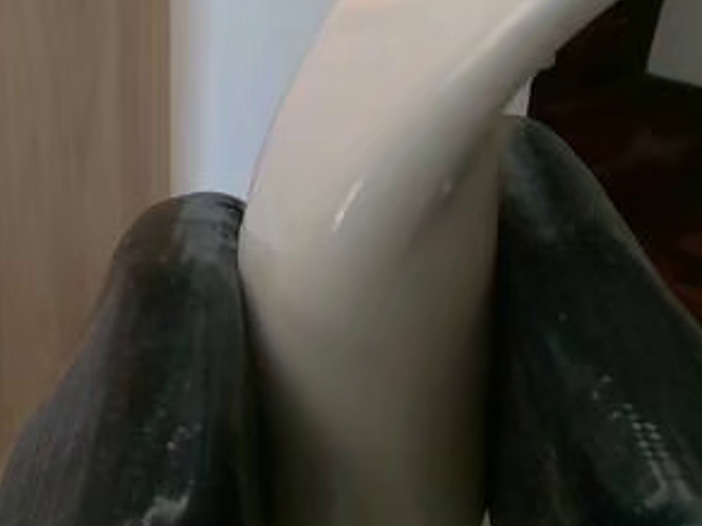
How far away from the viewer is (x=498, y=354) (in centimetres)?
7.4

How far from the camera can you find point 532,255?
0.240ft

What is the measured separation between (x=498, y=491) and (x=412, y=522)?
0.033 feet

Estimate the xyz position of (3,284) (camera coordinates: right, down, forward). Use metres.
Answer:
(-0.415, 0.027, 1.126)

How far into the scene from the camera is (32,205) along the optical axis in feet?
3.630

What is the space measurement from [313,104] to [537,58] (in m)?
0.017

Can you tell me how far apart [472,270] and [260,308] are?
0.015m

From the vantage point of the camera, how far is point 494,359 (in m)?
0.075

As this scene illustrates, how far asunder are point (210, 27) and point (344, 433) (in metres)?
1.059

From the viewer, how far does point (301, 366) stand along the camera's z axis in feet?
0.236

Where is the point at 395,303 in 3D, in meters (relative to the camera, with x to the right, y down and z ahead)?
(0.003, 0.003, 0.069)

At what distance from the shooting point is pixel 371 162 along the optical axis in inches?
2.57

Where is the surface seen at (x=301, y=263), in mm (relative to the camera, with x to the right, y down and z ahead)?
(-4, 0, 69)

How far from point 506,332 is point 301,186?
18 millimetres

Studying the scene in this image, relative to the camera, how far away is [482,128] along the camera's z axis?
0.212 ft

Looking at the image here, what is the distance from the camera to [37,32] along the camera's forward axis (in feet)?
3.325

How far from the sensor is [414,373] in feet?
0.236
